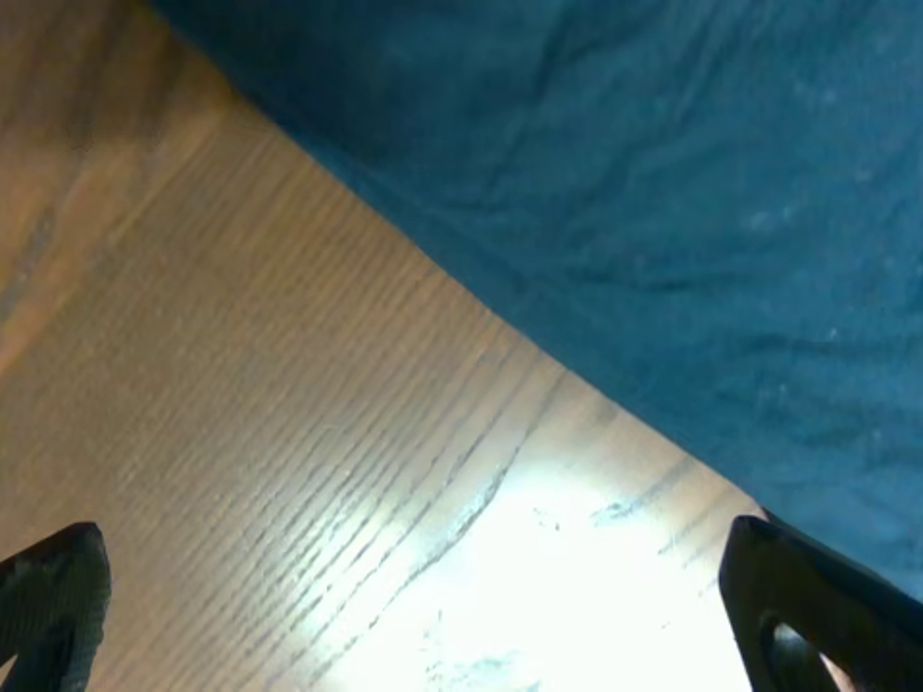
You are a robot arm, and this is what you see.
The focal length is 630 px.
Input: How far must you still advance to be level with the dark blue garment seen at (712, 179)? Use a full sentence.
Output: The forward distance from the fingertips along the gripper's axis to the dark blue garment seen at (712, 179) is 143 mm.
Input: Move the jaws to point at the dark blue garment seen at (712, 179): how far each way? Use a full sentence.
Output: The sideways and vertical offset from the gripper's axis to the dark blue garment seen at (712, 179) is 101 mm right and 34 mm up.
